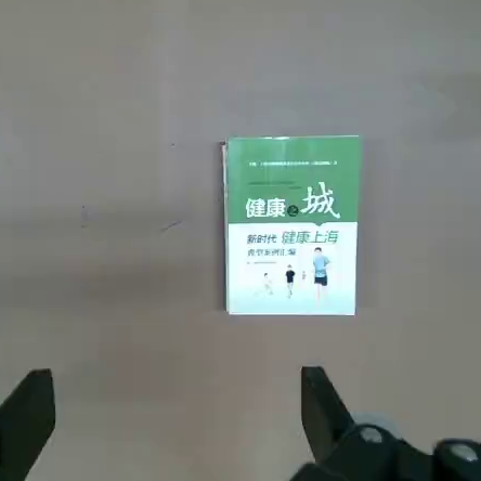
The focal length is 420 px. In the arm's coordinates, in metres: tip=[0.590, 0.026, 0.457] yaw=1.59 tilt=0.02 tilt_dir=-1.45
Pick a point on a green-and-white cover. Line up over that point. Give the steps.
Green-and-white cover: pixel (290, 187)
Going straight down, the gripper lands at: (203, 224)
Gap right in the picture ≈ 0.115 m
Gap up in the picture ≈ 0.052 m
Picture right, in the arm's axes = (cos(yaw), sin(yaw)) = (cos(1.59), sin(1.59)) = (-0.019, 1.000)
Picture up, in the arm's axes = (-sin(yaw), cos(yaw)) = (-1.000, -0.019)
Move = gap right × picture right + gap up × picture up = 0.115 × (-0.019, 1.000) + 0.052 × (-1.000, -0.019) = (-0.054, 0.114) m
New position = tip + move = (0.590, 0.026) + (-0.054, 0.114) = (0.536, 0.140) m
Distance to move = √((-0.054)² + 0.114²) = 0.126 m
Already lined up (within 0.02 m)? 0.126 ≥ 0.02, so no
